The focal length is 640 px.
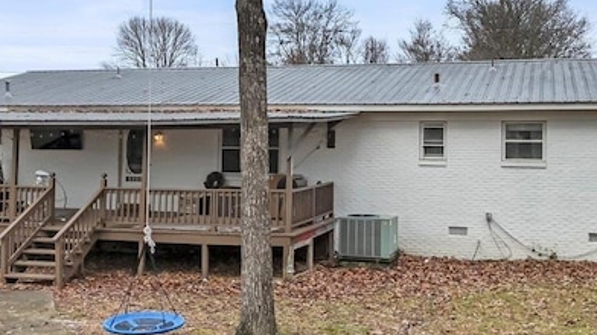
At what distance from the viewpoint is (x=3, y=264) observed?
1258cm

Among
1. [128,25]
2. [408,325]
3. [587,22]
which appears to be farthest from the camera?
[128,25]

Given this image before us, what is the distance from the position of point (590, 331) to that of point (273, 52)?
3523cm

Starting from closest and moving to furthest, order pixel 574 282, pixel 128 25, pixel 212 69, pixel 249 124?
pixel 249 124 < pixel 574 282 < pixel 212 69 < pixel 128 25

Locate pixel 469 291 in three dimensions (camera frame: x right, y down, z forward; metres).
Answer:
(2.93, 2.11, 10.96)

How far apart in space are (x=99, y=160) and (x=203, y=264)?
15.9ft

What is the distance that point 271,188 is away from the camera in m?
13.3

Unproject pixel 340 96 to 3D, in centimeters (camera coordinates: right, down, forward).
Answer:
(99, -168, 1511)

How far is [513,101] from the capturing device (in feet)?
43.3

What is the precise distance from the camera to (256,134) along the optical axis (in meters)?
7.52

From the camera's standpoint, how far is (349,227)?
13848 mm

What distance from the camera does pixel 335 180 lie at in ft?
48.8

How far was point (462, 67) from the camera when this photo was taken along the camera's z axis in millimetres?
16617

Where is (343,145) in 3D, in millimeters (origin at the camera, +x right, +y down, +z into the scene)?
(1038, -513, 14756)

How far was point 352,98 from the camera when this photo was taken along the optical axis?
48.7 feet

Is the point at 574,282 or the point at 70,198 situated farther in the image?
the point at 70,198

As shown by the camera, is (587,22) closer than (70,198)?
No

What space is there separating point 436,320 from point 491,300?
1.63 meters

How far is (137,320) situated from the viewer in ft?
25.6

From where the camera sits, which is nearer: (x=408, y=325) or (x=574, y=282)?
(x=408, y=325)

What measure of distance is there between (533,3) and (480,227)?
828 inches

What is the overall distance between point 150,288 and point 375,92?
268 inches

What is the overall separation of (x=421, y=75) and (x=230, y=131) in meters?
5.07
